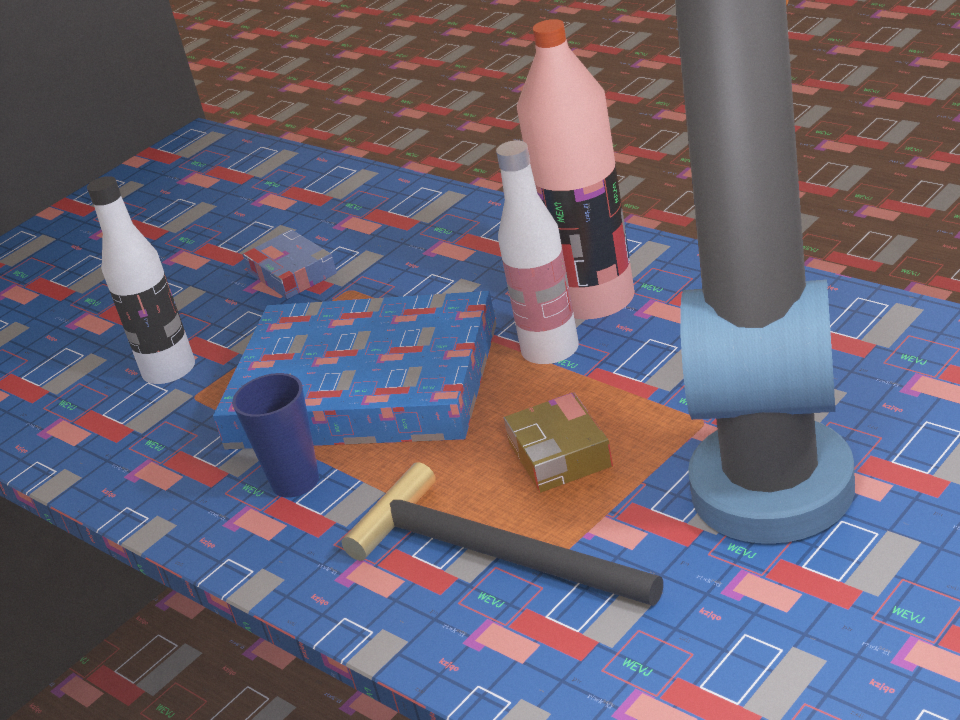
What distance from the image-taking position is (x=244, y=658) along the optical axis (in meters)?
2.26

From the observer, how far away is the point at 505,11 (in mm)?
4110

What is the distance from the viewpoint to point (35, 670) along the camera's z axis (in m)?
2.26

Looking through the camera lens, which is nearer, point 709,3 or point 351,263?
point 709,3

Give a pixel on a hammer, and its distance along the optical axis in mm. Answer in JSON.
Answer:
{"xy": [490, 541], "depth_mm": 1319}

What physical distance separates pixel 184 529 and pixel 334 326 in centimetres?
28.3

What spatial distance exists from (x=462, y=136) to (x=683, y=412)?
7.134ft

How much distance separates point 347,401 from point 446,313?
16.2 cm

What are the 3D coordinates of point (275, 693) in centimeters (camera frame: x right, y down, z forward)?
(-29.1, 47.5, 218.8)

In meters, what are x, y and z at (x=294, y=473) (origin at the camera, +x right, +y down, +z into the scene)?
(-0.174, 0.106, 1.439)

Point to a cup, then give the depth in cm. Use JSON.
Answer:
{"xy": [279, 431], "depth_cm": 140.4}

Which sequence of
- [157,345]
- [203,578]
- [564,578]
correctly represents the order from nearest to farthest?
1. [564,578]
2. [203,578]
3. [157,345]

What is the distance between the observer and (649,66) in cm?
366.5

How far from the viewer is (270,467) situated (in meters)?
1.44

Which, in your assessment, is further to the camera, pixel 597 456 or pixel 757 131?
pixel 597 456

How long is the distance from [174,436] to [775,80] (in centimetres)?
74.3

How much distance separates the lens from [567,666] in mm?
1215

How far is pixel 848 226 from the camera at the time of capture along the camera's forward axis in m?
2.92

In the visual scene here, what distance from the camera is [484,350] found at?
1576 millimetres
